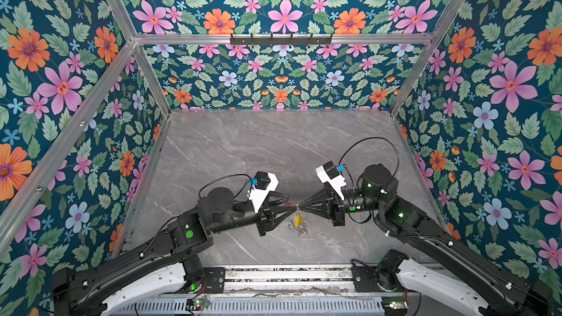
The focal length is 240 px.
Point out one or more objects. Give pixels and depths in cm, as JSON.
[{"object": "aluminium base rail", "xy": [291, 281], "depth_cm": 76.8}, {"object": "black hook rail", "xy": [252, 41], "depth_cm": 93.7}]
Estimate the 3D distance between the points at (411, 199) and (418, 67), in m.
0.56
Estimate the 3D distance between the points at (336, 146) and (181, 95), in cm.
79.6
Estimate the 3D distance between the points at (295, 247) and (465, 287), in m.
0.46
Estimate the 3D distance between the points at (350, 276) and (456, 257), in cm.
39.3
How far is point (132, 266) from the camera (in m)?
0.45
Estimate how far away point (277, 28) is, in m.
0.94
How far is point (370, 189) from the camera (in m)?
0.54
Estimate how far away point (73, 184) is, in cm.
69.9
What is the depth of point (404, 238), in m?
0.53
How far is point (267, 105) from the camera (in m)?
1.25
